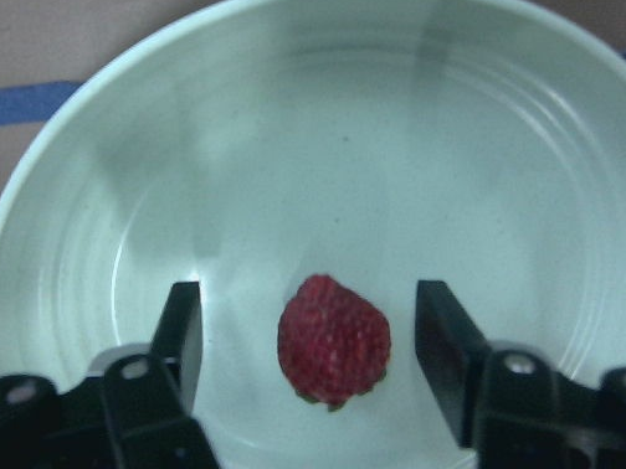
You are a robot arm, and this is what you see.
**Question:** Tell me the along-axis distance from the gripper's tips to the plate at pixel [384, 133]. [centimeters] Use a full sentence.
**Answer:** The plate at pixel [384, 133] lies ahead of the gripper tips, along the gripper axis, by 0.6cm.

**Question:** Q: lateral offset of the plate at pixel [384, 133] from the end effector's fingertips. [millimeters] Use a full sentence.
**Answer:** The lateral shift required before the jaws line up with the plate at pixel [384, 133] is 19mm right.

